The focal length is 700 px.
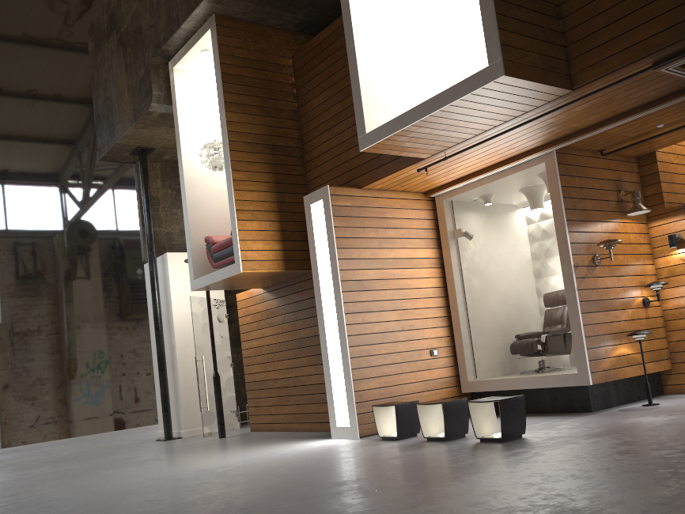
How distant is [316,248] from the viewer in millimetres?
8846

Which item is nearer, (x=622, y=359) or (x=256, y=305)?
(x=622, y=359)

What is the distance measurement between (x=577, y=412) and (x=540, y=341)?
122 cm

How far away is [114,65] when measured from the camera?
1209 cm

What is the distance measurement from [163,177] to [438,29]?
695cm

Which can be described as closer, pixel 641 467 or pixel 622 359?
pixel 641 467

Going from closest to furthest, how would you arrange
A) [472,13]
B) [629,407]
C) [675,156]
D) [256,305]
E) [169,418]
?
1. [629,407]
2. [472,13]
3. [675,156]
4. [256,305]
5. [169,418]

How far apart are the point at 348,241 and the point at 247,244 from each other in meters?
1.41

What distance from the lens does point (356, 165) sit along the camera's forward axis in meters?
8.97

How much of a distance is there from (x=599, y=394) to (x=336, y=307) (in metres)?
3.24

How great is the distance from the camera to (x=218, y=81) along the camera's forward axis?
9.50m

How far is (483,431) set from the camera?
260 inches

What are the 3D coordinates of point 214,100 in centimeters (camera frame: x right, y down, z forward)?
(-198, -243, 1104)

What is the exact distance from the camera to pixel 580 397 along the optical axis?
793cm

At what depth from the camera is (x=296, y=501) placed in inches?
185

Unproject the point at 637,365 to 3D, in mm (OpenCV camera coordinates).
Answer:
(3507, 1293, 8187)

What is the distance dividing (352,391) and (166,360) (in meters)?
5.31

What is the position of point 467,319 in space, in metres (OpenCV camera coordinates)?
(1.68, 0.83, 9.31)

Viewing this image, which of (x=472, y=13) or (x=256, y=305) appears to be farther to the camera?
(x=256, y=305)

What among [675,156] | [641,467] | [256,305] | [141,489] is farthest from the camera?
[256,305]

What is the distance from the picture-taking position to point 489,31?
5.91 meters

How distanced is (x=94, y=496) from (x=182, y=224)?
778 centimetres

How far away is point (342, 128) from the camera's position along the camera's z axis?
922 cm
